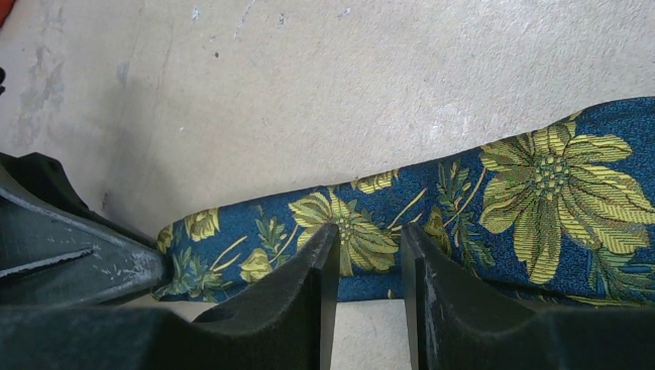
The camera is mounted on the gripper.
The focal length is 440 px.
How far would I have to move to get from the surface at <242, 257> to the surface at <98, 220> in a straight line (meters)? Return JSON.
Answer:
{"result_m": 0.106}
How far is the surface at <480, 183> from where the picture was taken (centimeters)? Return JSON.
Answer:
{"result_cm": 13.3}
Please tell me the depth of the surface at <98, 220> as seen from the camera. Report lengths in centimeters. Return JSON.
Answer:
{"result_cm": 25.4}
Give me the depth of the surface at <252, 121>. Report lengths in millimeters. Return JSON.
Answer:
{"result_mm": 214}
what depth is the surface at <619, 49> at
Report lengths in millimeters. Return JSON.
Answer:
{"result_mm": 111}
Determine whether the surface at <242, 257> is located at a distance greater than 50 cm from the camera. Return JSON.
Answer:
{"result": false}
